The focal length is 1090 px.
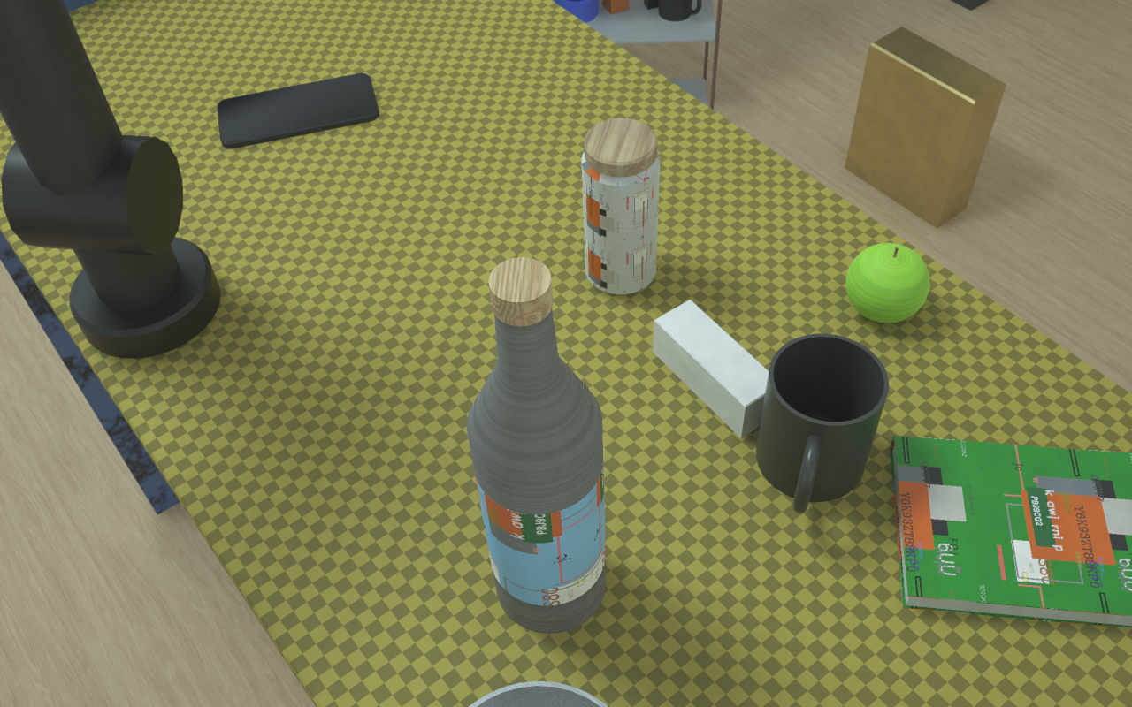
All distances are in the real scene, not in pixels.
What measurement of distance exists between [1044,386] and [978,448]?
0.100 meters

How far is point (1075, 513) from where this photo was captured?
0.752 metres

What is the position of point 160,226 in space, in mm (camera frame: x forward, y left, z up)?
(838, 311, 97)

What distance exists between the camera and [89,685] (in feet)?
5.390

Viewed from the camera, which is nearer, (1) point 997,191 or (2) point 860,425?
(2) point 860,425

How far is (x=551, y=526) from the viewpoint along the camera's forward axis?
625 mm

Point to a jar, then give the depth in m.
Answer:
(620,205), 0.840 m

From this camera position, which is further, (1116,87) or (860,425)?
(1116,87)

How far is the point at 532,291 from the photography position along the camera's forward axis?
0.517m

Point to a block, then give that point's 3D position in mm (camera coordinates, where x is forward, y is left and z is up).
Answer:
(712,366), at (818, -110, -10)

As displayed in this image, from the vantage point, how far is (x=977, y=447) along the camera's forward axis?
790mm

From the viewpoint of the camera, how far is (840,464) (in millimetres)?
751

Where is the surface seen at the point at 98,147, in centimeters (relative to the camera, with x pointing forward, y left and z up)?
(77.7, 33.2, 14.7)

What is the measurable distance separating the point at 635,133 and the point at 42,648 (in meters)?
1.361

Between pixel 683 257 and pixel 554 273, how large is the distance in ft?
0.369

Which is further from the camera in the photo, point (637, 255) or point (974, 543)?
point (637, 255)

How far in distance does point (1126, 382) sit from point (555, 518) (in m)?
1.650

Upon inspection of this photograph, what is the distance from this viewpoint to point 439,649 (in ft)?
2.377

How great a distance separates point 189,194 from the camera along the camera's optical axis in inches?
40.49
